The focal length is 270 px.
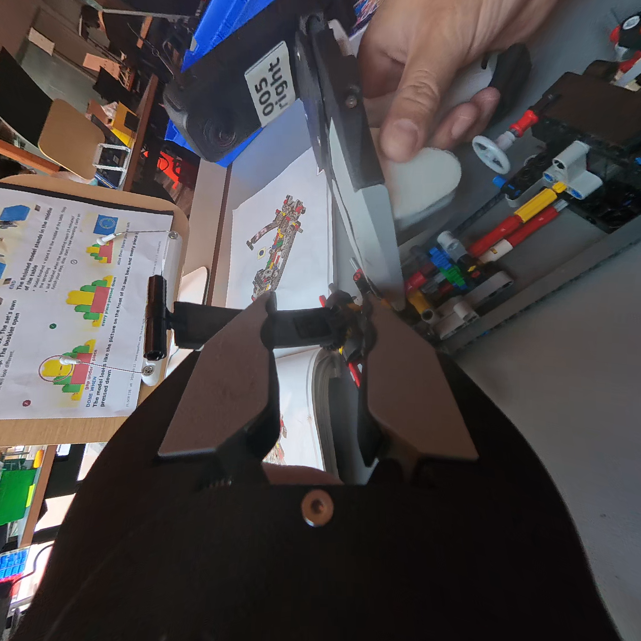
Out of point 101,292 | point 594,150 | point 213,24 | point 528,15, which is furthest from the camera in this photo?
point 213,24

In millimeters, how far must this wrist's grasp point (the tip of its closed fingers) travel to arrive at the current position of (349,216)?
49

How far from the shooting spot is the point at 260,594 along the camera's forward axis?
4.0cm

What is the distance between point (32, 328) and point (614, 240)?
50.0 centimetres

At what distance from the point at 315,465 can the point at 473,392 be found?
13.3 centimetres

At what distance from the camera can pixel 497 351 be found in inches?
5.85

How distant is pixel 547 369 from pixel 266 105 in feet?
0.769

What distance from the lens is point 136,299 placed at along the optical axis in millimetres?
349

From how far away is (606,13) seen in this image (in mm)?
149

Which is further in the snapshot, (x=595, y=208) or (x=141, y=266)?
(x=141, y=266)

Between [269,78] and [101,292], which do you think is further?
[101,292]

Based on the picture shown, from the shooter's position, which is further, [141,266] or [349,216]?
[141,266]

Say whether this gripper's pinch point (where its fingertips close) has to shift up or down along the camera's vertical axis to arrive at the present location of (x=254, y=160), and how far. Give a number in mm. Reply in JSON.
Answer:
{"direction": "up", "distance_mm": 239}

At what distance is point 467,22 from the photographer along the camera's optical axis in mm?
122

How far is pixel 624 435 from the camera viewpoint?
0.112 m

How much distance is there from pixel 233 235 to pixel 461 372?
1.283 feet

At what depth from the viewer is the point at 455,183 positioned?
0.440 feet

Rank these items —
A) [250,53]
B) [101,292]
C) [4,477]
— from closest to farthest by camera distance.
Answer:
[250,53]
[101,292]
[4,477]

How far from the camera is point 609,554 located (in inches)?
4.23

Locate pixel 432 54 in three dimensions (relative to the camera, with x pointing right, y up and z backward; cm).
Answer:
(5.2, 12.4, -12.5)

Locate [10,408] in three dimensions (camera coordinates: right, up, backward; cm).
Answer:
(-32.3, -9.1, -28.0)

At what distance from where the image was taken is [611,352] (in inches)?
4.71

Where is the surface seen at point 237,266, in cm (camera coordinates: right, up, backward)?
(-11.6, 7.6, -37.7)

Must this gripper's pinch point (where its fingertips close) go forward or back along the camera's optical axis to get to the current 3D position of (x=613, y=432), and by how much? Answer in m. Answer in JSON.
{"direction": "back", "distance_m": 0.038}

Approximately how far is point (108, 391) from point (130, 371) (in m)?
0.031

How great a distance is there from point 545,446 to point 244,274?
332 millimetres

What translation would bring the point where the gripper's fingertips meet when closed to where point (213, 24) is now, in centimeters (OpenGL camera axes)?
(-18.1, 48.8, -30.5)
